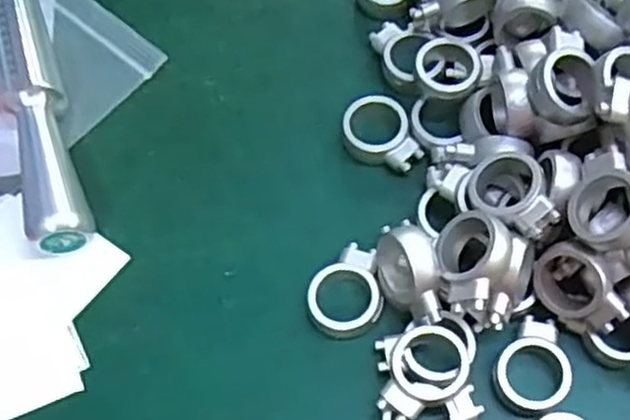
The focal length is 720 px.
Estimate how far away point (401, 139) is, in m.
0.275
